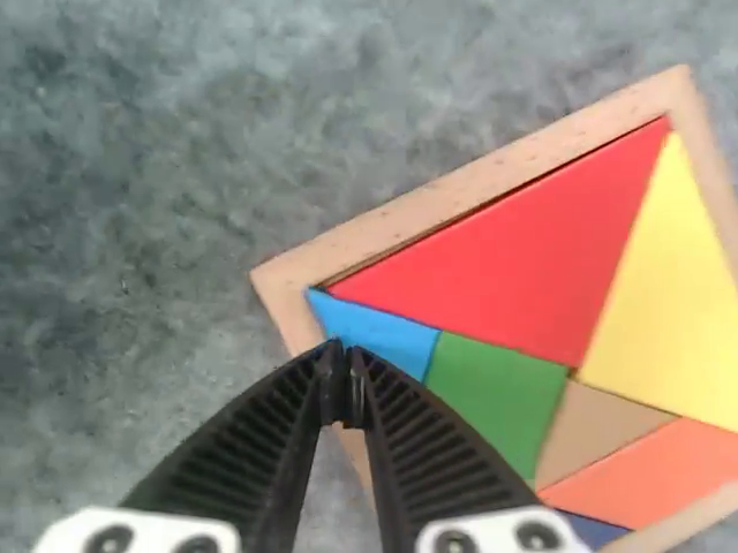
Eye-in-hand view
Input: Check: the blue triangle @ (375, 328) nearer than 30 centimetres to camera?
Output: yes
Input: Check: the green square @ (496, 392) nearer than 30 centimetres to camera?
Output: yes
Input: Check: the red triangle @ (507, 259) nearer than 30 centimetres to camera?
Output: yes
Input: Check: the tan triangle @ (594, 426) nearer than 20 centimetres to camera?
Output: yes
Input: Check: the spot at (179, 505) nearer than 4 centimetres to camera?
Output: no
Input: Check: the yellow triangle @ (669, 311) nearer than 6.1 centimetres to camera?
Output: no
